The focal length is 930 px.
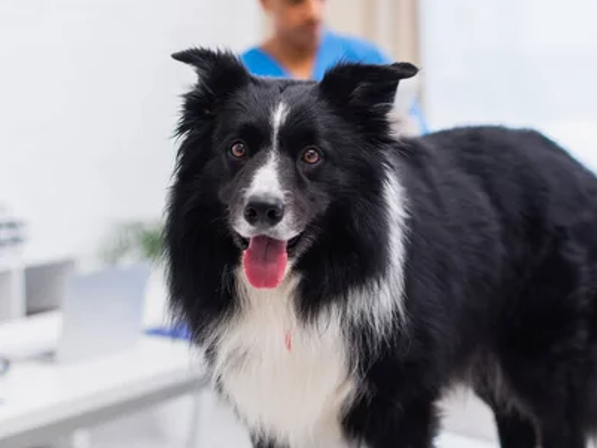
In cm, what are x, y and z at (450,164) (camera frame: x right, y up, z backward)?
(31, 12, -189)

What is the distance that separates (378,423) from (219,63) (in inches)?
27.7

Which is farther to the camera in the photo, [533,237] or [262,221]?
[533,237]

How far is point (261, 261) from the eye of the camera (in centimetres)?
157

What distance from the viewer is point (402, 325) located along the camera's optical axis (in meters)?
1.64

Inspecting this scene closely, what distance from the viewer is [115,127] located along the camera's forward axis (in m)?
5.53

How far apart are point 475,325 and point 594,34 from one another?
3.86m

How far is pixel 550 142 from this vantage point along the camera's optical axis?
209 centimetres

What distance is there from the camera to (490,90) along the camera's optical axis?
556 centimetres

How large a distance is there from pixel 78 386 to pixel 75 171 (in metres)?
2.98

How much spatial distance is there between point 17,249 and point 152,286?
4.14 feet

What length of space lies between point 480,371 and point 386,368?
46 centimetres

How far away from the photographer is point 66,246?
5.27 m

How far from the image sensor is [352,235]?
5.43 feet

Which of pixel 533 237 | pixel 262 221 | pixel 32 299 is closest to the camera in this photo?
pixel 262 221

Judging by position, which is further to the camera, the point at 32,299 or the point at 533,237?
the point at 32,299

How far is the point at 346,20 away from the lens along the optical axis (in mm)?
5931

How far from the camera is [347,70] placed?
1.65m

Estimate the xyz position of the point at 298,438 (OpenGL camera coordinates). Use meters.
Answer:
(0.00, -0.40, -1.73)

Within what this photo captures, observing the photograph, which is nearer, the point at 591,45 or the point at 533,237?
the point at 533,237

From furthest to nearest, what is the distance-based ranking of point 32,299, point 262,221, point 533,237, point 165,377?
1. point 32,299
2. point 165,377
3. point 533,237
4. point 262,221

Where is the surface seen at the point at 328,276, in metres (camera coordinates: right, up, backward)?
(0.05, -0.09, -1.66)

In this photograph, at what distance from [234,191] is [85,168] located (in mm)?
3953
